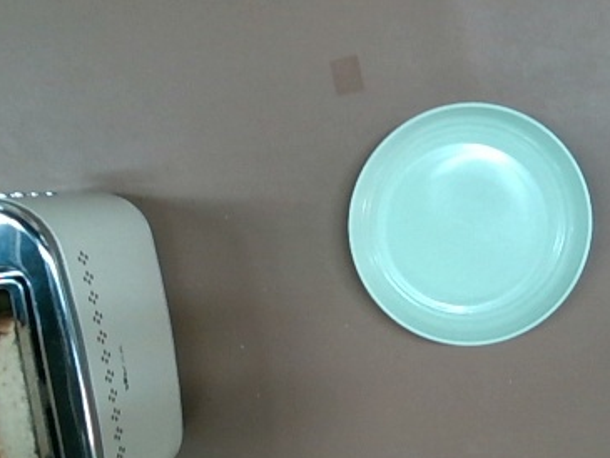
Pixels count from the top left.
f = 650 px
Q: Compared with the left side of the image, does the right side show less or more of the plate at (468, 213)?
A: more
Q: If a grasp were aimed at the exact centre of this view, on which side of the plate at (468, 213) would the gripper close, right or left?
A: left
